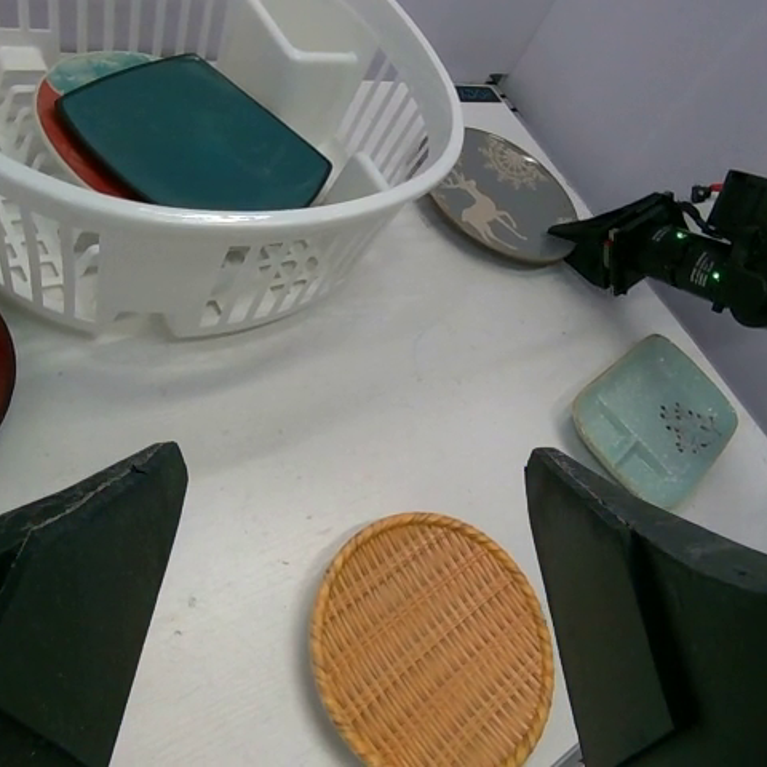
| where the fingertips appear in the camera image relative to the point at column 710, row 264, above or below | below |
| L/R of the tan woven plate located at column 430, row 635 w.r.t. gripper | right |
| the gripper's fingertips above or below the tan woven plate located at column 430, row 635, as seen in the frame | above |
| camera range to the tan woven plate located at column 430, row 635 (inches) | 16.7 |
